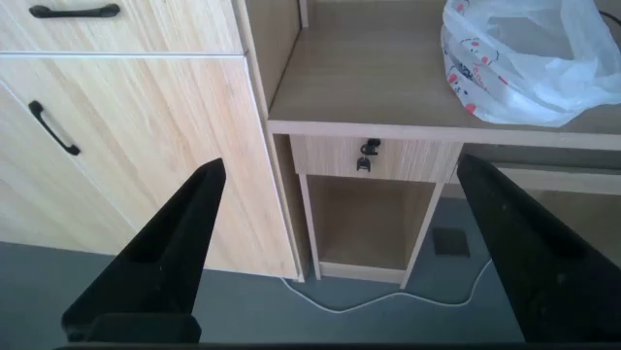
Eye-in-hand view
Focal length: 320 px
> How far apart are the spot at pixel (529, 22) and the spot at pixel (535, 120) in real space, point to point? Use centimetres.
26.4 cm
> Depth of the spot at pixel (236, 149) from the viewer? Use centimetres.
57.1 cm
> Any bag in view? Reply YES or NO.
YES
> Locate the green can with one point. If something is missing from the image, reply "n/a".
n/a
